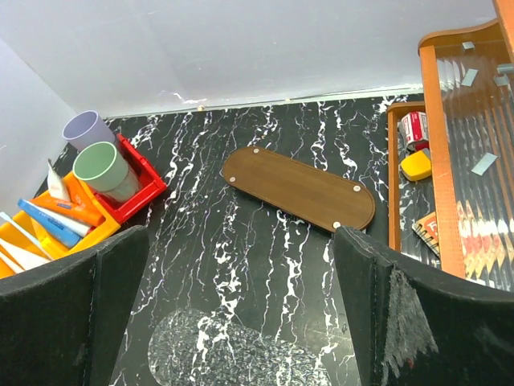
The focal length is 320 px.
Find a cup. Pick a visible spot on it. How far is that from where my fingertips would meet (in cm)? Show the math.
Where the fingertips would meet: at (240, 231), depth ≈ 14.9 cm
Cup: at (86, 130), depth ≈ 63.6 cm
Ahead = object depth - fingertip depth = 63.6 - 14.9 = 48.7 cm
Right of the fingertips ≈ -33.9 cm
Down from the fingertips ≈ -14.9 cm
Distance = √(ahead² + right² + down²) = √(48.7² + (-33.9)² + (-14.9)²) = 61.2 cm
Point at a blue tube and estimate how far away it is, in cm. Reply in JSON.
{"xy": [56, 228], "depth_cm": 60.5}
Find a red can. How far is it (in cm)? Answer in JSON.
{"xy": [413, 128], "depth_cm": 54.7}
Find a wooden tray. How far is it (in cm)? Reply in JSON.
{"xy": [331, 201], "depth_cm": 52.9}
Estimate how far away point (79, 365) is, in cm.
8.8
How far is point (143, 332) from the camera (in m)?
0.526
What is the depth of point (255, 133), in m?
0.704
